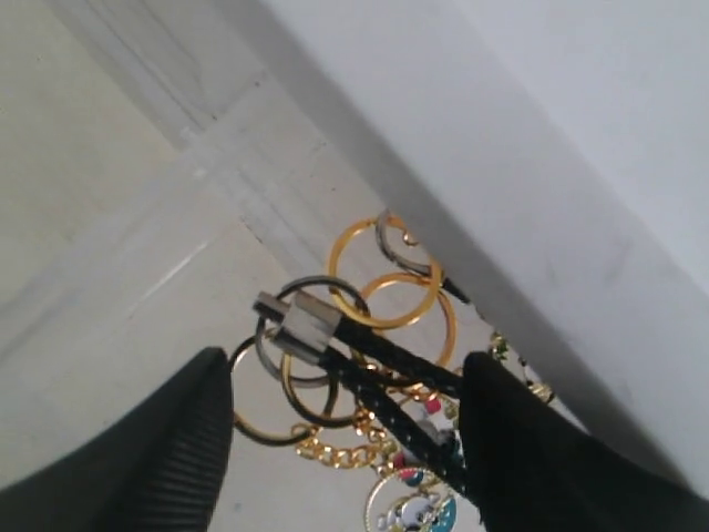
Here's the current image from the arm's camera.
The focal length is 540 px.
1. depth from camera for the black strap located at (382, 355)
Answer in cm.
13.2 centimeters
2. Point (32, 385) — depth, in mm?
279 millimeters
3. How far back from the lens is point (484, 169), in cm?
7.0 centimeters
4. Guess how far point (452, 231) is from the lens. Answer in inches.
2.8 inches
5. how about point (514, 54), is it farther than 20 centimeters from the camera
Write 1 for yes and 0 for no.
0
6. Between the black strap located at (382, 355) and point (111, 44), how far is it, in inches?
9.8 inches
